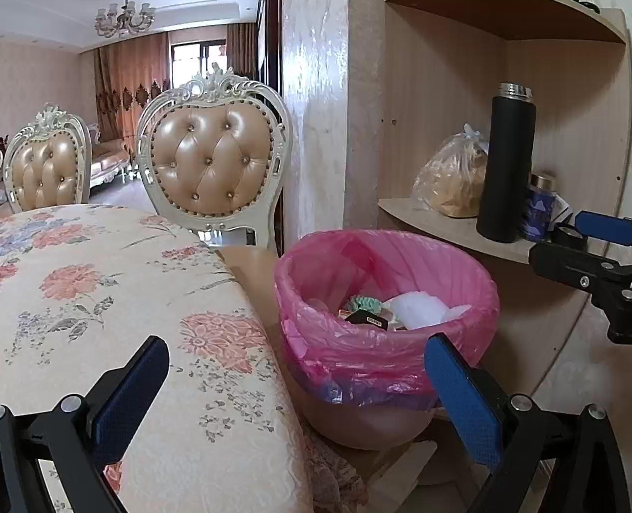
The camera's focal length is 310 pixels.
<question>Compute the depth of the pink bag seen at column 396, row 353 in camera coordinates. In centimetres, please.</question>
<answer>22.7</answer>
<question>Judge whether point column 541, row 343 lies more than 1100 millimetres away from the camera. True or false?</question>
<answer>false</answer>
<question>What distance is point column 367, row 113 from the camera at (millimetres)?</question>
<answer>467</answer>
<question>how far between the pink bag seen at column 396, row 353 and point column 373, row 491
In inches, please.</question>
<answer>16.2</answer>
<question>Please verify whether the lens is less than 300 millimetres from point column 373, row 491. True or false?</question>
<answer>false</answer>
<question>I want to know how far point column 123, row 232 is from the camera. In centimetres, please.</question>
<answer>44.4</answer>
